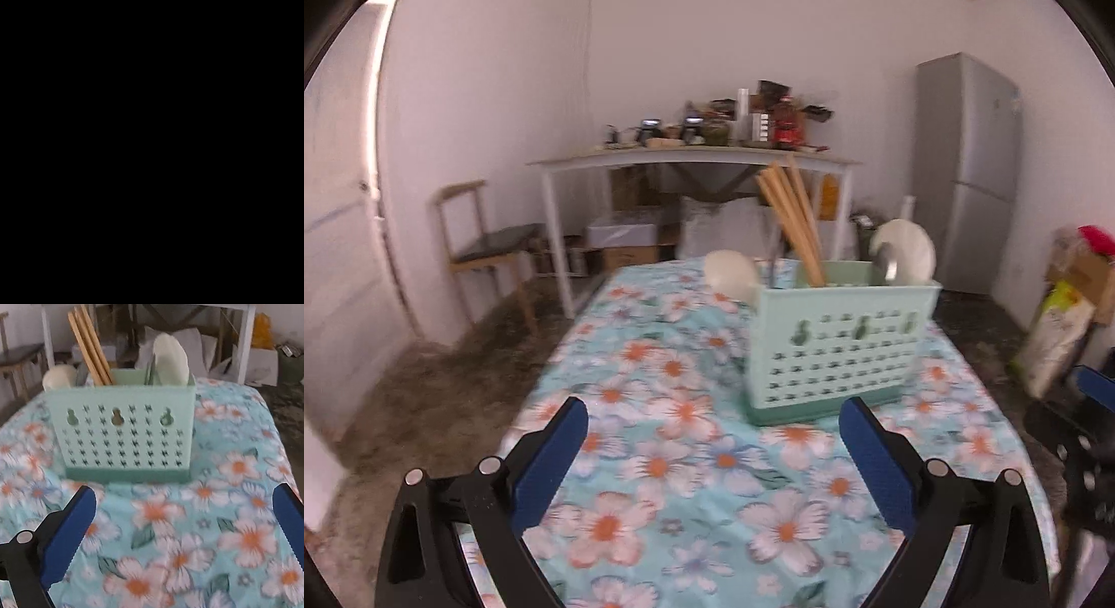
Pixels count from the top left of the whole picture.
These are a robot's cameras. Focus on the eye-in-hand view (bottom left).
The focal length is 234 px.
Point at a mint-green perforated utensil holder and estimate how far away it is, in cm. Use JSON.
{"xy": [122, 434], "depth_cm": 27.2}
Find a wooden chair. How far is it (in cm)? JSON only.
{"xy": [5, 355], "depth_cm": 113.1}
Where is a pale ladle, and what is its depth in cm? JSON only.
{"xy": [60, 377], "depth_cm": 28.6}
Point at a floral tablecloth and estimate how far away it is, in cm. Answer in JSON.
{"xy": [217, 540], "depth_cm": 23.6}
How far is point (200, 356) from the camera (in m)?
1.490
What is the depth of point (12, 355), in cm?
111.2
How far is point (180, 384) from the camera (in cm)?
25.2
